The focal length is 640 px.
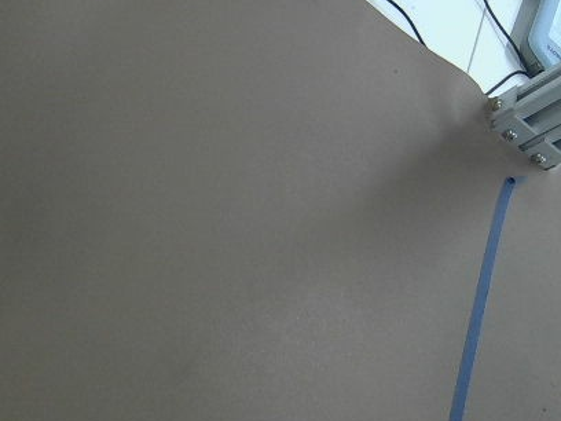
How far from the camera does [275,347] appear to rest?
0.35 m

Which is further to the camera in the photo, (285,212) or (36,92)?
(285,212)

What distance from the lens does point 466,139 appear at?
0.50m

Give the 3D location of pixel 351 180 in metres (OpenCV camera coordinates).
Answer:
(0.047, -0.019, 0.425)

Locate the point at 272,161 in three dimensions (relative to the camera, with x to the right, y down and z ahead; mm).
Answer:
(-5, -30, 399)

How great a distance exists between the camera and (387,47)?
48.9cm

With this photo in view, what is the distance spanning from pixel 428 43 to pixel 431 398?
0.42 metres

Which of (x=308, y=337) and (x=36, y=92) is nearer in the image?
(x=36, y=92)

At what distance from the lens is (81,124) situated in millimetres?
343

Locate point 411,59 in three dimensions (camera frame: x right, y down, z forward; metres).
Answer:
(0.100, -0.115, 0.498)

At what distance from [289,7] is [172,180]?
16.9 centimetres

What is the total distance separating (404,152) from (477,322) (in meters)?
0.13

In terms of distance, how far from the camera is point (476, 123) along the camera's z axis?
510mm

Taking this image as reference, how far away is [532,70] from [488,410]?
47.2 cm

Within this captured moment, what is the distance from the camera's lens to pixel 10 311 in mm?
291

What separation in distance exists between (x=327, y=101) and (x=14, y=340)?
0.835ft

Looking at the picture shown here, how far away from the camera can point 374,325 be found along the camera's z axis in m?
0.39

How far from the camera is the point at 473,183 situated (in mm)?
485

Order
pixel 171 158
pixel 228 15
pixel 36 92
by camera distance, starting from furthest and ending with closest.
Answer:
pixel 228 15 > pixel 171 158 > pixel 36 92

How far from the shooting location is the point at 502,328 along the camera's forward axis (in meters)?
0.45

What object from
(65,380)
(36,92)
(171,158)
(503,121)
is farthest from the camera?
(503,121)

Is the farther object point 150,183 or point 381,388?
point 381,388

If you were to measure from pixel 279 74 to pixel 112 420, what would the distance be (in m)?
0.24
